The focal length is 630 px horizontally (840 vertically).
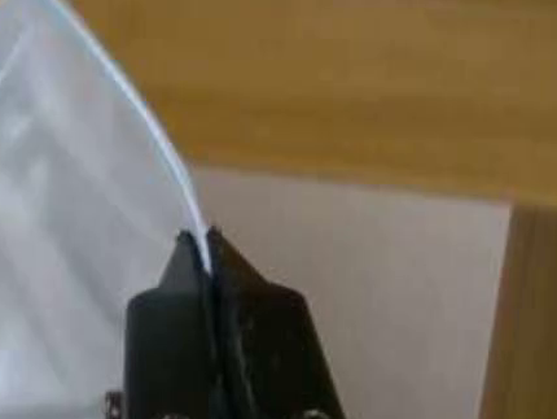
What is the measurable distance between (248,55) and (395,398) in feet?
1.91

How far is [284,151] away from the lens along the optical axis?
1.106 feet

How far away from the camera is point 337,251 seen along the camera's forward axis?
81.5 centimetres

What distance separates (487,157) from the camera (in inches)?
13.40

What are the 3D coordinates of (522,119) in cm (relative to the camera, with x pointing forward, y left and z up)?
(33.9, -11.6, 3.2)

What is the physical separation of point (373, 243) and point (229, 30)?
0.51 meters

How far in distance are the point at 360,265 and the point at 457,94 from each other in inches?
19.33

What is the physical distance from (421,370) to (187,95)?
58.4cm

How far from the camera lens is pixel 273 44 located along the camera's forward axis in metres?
0.33

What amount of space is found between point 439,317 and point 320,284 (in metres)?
0.15

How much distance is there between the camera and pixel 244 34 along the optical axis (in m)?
0.33

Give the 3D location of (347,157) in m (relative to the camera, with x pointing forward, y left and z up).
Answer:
(0.339, -0.033, 0.020)

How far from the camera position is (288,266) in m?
0.81

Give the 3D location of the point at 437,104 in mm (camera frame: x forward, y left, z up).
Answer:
(337, -76, 38)

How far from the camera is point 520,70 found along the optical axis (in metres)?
0.34

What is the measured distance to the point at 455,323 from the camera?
827mm

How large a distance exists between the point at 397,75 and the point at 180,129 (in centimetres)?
11.0

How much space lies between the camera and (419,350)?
83.0 cm
